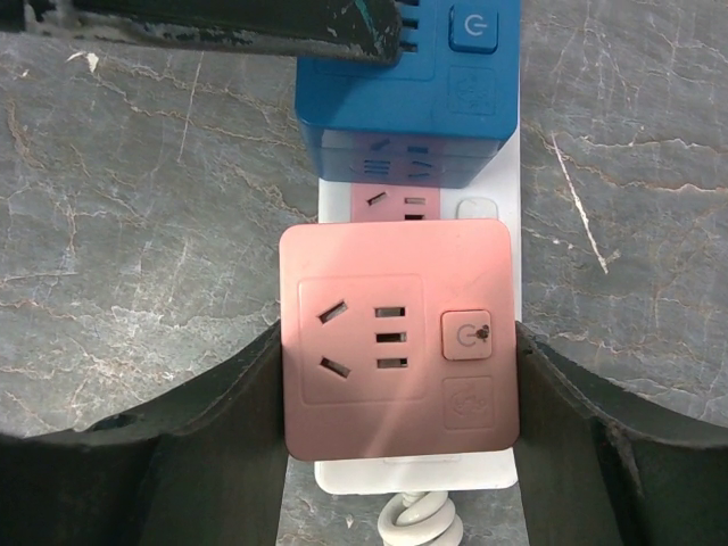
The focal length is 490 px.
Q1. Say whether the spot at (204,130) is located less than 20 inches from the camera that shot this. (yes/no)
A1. yes

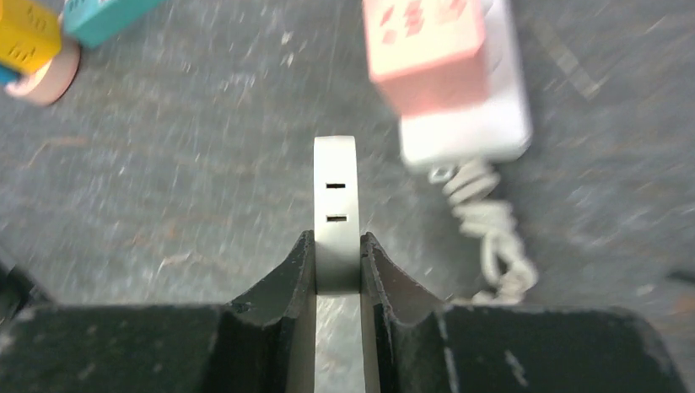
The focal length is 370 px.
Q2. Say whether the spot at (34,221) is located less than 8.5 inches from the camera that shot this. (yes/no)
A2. no

